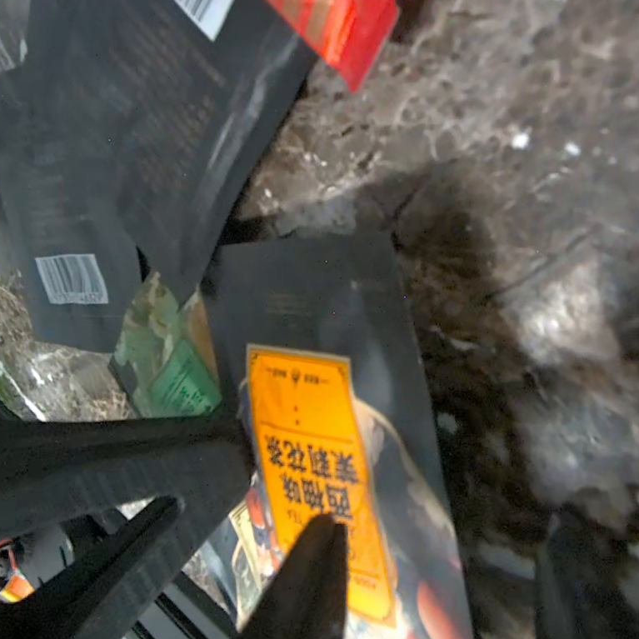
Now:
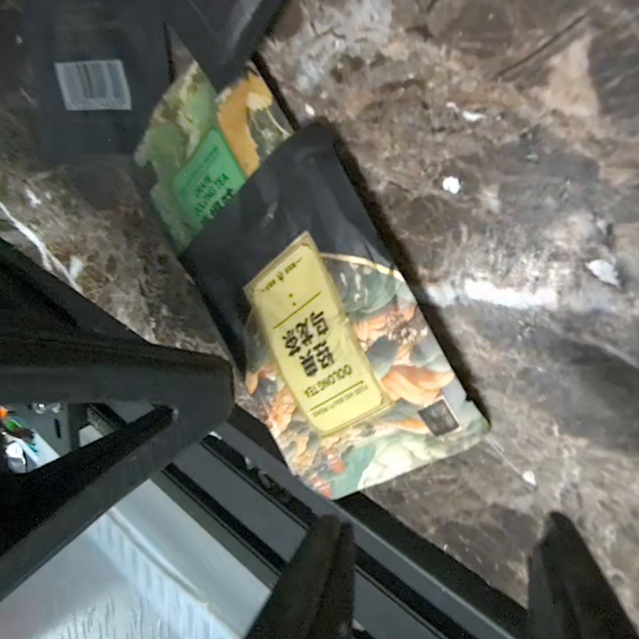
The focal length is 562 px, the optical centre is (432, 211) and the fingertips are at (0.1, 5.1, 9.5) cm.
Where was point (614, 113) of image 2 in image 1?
out of view
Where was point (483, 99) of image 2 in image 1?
[473, 326]
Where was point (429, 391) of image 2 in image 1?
out of view
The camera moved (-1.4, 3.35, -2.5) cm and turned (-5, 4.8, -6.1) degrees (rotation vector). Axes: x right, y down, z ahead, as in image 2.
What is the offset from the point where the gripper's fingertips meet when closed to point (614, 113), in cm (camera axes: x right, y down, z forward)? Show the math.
Match in image 1: out of view, so can't triangulate
Depth ≈ 11.0 cm
Right of the camera = (x - centre x) · depth / focal length = (614 - 432) · 11.0 / 562 = 3.6 cm
Down from the camera = (y - centre y) · depth / focal length = (113 - 211) · 11.0 / 562 = -1.9 cm
Offset = (right, down, depth) - fingertips = (3.6, -1.9, 11.0) - (0.1, 5.1, 9.5) = (3.5, -7.0, 1.5) cm
Would closing now pinch that exact spot? no
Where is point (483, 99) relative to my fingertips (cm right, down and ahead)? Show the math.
Match in image 1: (473, 326)
Lens distortion: small
Without the rotation = (473, 326) rotated by (5, -4.8, 6.1) degrees = (416, 277)
Disparity in y = 277 - 99 = 178 px
Pixels from centre = 277 - 211 = 66 px
Depth = (focal length · move down - pixels from centre · move ahead) / disparity = (562 · 3.35 - 66 · (-2.5)) / 178 = (1882.7 - (-165)) / 178 = 2047.7 / 178 = 11.5 cm
Right of the camera ≈ 1.0 cm
Down from the camera ≈ -2.1 cm
Offset = (right, down, depth) - fingertips = (1.0, -2.1, 11.5) - (0.1, 5.1, 9.5) = (0.9, -7.2, 2.0) cm
Would closing now pinch that exact spot? no
